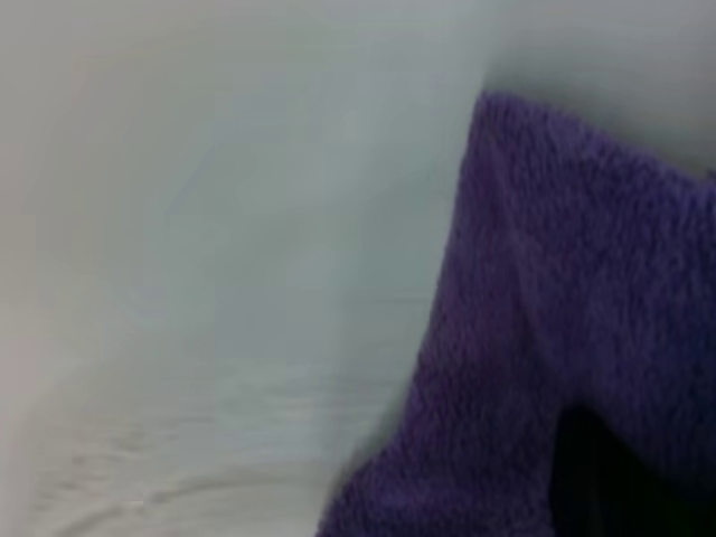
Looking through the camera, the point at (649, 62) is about 0.113 m away.
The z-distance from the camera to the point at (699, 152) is 0.113 m.
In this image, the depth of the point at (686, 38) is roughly 0.111 m.
